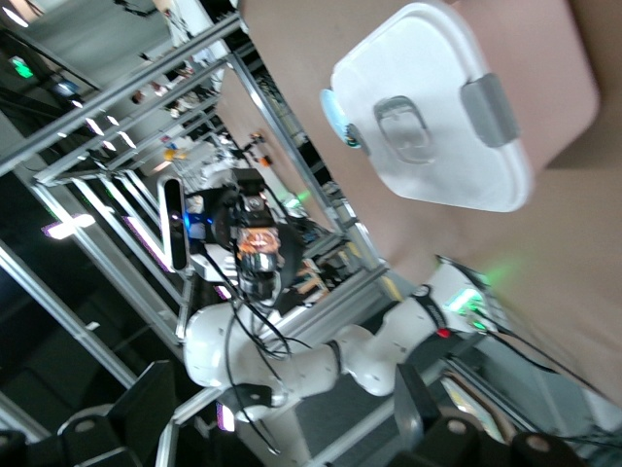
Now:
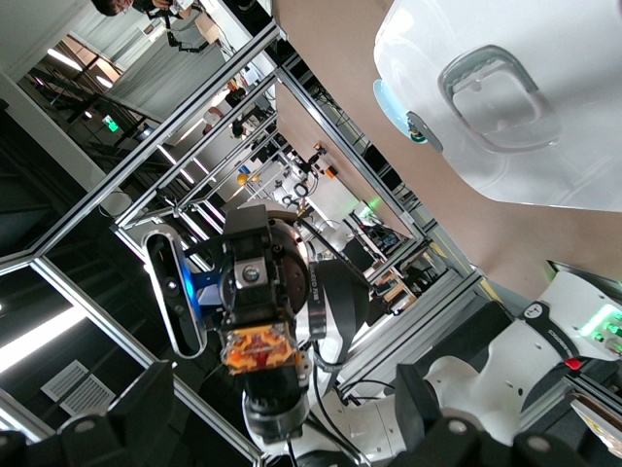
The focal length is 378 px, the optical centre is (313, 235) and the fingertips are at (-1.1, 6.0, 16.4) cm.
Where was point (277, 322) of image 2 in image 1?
[272, 227]
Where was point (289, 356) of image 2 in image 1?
[274, 248]
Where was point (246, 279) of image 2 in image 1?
[252, 206]
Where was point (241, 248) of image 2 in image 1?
[248, 188]
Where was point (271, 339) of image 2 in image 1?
[266, 237]
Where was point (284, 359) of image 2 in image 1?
[271, 249]
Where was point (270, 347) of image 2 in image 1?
[264, 242]
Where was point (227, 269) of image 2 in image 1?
[232, 203]
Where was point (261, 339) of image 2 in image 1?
[260, 236]
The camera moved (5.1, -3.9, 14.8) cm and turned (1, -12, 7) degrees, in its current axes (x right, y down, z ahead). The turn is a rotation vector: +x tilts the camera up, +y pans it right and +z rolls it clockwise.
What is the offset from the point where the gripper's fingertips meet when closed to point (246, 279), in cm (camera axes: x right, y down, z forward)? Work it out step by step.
In image 1: (252, 206)
Lens distortion: small
With the camera's turn undone = (252, 206) rotated by (-1, 12, -7) degrees = (329, 216)
Disparity in x = 329 − 246 = 83 px
Pixels from centre = 329 − 313 = 16 px
Depth = (focal length × move right − pixels from centre × move ahead) ÷ disparity = (378 × 5.1 − 16 × 14.8) ÷ 83 = (1927.8 − 236.8) ÷ 83 = 1691 ÷ 83 = 20.4 cm
Right of the camera = (x − centre x) × depth ÷ focal length = (246 − 313) × 20.4 ÷ 378 = -3.6 cm
Down from the camera = (y − centre y) × depth ÷ focal length = (279 − 235) × 20.4 ÷ 378 = 2.4 cm
From the fingertips = (right, down, depth) − fingertips = (-3.6, 2.4, 20.4) − (-1.1, 6.0, 16.4) = (-2.5, -3.6, 4.0) cm
Between the fingers? no
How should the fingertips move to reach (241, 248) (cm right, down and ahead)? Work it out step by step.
In image 1: (248, 188)
Lens distortion: small
With the camera's turn undone = (248, 188) rotated by (-1, 12, -7) degrees = (323, 199)
Disparity in x = 323 − 241 = 82 px
Pixels from centre = 323 − 313 = 10 px
Depth = (focal length × move right − pixels from centre × move ahead) ÷ disparity = (378 × 5.1 − 10 × 14.8) ÷ 82 = (1927.8 − 148) ÷ 82 = 1779.8 ÷ 82 = 21.7 cm
Right of the camera = (x − centre x) × depth ÷ focal length = (241 − 313) × 21.7 ÷ 378 = -4.1 cm
Down from the camera = (y − centre y) × depth ÷ focal length = (248 − 235) × 21.7 ÷ 378 = 0.7 cm
From the fingertips = (right, down, depth) − fingertips = (-4.1, 0.7, 21.7) − (-1.1, 6.0, 16.4) = (-3.0, -5.3, 5.3) cm
Between the fingers? no
